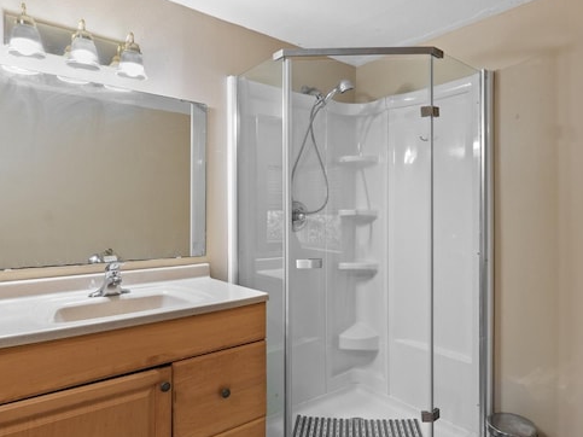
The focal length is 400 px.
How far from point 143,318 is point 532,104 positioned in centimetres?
190

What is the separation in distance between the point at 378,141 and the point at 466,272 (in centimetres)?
83

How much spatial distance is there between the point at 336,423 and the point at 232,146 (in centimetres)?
150

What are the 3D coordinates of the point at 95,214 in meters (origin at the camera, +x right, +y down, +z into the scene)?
(-0.81, -0.02, 1.76)

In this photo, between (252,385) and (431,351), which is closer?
(252,385)

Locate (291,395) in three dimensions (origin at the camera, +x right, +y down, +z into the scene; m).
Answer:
(0.00, 0.81, 1.83)

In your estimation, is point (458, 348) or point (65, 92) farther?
point (458, 348)

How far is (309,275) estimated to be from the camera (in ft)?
6.29

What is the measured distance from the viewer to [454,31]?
2.16 meters

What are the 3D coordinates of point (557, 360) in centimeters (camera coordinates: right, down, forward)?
(123, 65, 173)

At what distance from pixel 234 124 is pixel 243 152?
6.4 inches

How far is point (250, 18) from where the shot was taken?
213 centimetres

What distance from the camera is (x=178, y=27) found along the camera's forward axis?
2.00 m

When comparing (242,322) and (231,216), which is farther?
(231,216)

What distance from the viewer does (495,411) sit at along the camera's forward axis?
1.97 m

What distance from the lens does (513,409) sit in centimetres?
190

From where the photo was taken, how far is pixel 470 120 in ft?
6.54

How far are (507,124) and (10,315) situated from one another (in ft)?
7.17

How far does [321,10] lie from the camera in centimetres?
203

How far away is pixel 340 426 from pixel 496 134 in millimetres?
1663

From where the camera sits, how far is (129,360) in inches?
50.5
